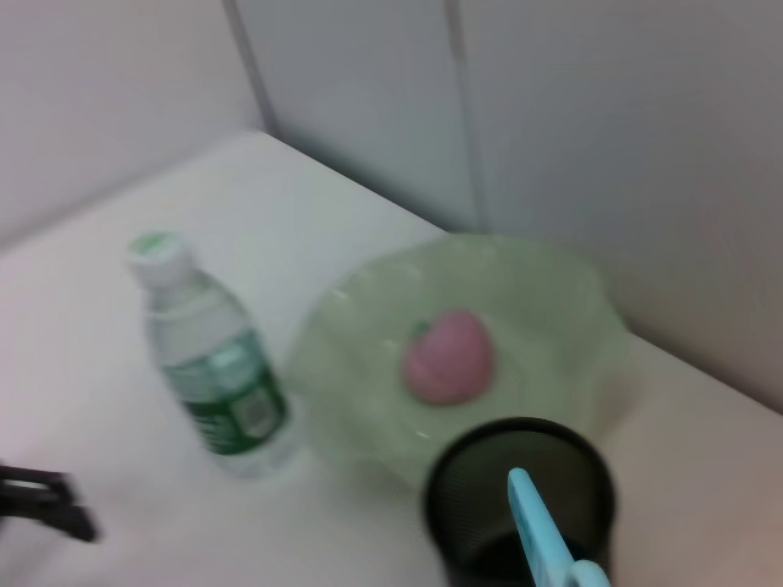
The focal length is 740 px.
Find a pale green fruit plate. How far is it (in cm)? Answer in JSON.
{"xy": [558, 333], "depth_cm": 50.0}
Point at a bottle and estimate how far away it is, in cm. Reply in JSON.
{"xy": [208, 354], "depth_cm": 41.9}
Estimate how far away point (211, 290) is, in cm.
42.0
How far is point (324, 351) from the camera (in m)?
0.505
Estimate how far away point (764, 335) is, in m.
0.441
